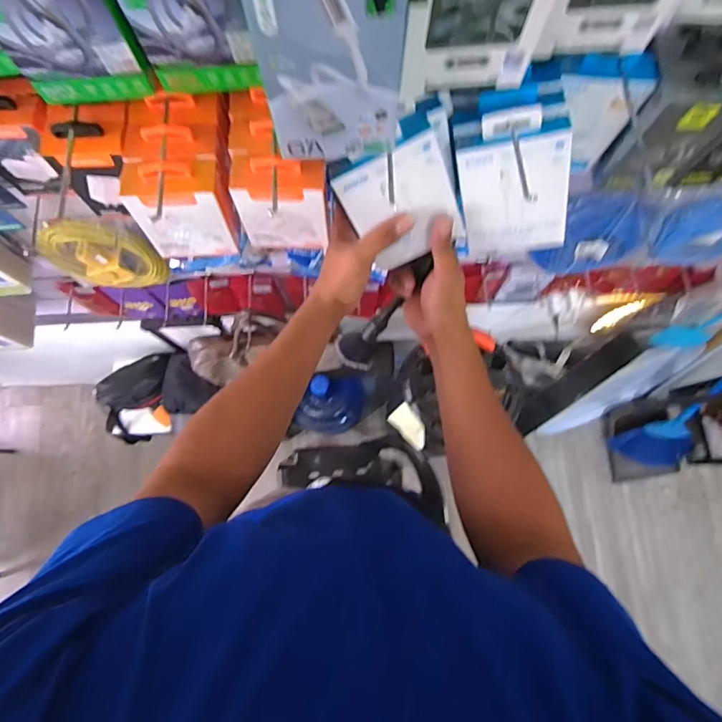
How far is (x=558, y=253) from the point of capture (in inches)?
29.95

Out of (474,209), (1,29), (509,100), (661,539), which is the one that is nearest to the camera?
(1,29)

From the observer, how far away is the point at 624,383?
5.619ft

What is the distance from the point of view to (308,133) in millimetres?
349

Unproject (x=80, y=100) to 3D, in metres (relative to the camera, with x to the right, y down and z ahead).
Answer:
(-0.234, -0.217, 0.390)

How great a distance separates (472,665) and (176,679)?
13.7 cm

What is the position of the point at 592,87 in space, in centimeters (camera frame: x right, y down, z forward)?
(22.0, -26.0, 44.4)

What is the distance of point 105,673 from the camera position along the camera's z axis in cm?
19.5

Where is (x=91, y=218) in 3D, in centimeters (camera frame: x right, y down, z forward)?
(-38.5, -20.4, 66.9)

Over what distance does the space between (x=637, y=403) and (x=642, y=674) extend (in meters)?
1.71

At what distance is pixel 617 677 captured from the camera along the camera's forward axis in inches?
9.10

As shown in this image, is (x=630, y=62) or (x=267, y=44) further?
(x=630, y=62)

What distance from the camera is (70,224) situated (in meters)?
0.66

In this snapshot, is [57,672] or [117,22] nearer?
[57,672]

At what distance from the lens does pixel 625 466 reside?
1737 mm

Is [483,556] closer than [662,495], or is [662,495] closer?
[483,556]

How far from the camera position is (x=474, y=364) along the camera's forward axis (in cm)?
51.0

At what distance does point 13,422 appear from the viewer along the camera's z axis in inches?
69.80

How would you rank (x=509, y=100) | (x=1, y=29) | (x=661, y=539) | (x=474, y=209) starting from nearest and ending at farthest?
(x=1, y=29), (x=509, y=100), (x=474, y=209), (x=661, y=539)

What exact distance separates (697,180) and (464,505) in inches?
18.76

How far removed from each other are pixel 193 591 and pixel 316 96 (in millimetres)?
311

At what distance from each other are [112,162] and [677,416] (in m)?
1.86

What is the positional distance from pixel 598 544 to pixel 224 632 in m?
1.87
